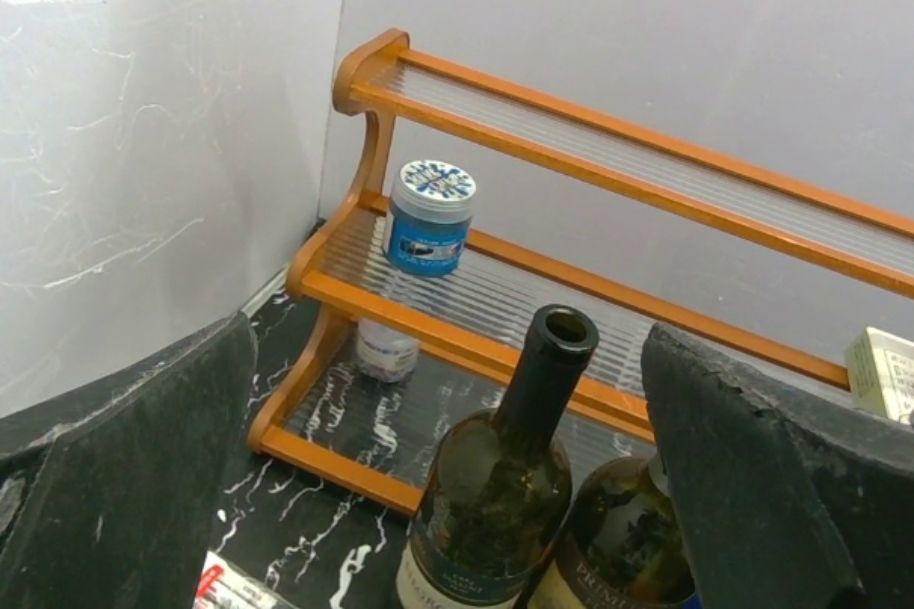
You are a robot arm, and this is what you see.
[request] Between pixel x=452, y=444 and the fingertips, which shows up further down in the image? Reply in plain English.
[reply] Pixel x=452, y=444 is further down in the image.
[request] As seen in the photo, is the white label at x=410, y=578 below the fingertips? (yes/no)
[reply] Yes.
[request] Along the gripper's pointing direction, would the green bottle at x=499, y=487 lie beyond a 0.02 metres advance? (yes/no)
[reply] Yes.
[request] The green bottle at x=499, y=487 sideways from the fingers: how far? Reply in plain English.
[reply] 0.024 metres to the right to line up with the green bottle at x=499, y=487.
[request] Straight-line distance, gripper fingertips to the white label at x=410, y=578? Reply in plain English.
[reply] Something like 0.272 metres.
